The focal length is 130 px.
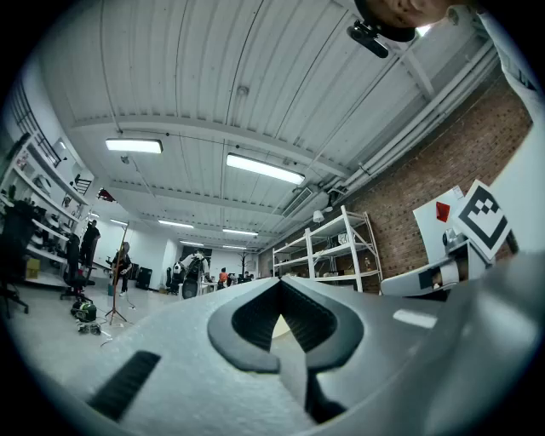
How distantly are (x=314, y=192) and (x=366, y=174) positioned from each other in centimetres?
102.5

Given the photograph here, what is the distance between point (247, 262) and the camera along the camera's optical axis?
5.66m

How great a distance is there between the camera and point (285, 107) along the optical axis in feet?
4.49

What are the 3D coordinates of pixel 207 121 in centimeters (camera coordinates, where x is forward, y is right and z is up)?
(141.3, -93.6, 133.1)

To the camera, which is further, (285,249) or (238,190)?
(285,249)

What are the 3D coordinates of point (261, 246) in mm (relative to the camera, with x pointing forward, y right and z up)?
(5961, -624, -1380)

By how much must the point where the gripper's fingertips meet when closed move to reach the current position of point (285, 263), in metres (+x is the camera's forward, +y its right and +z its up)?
(3.134, 0.269, -1.157)

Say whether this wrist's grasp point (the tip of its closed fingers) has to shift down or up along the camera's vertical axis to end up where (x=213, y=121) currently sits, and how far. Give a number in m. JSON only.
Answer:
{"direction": "up", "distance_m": 1.398}

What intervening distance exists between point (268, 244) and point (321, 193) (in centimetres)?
397.3

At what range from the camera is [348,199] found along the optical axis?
8.197 ft

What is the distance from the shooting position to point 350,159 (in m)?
2.10

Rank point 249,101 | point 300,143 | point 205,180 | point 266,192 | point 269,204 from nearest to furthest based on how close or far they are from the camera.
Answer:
1. point 249,101
2. point 300,143
3. point 205,180
4. point 266,192
5. point 269,204

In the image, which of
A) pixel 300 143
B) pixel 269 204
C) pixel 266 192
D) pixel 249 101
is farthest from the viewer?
pixel 269 204

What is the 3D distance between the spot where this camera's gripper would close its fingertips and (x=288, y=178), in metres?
2.02

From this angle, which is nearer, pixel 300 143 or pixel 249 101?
pixel 249 101

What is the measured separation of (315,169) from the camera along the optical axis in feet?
7.54

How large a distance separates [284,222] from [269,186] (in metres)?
2.00

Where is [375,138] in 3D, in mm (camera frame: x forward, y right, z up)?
(1637, 1703, 1338)

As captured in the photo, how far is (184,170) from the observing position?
2.23m

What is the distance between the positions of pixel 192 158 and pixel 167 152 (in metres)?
0.49

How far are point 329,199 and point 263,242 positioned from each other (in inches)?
168.52

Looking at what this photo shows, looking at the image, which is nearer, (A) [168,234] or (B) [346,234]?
(B) [346,234]

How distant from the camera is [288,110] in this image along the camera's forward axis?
1400mm

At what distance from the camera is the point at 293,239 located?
14.353 feet

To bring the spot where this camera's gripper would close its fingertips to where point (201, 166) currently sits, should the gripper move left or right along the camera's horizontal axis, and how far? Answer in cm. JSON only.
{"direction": "left", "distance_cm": 143.0}

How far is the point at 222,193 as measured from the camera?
9.772 feet

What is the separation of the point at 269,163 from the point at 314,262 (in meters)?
1.94
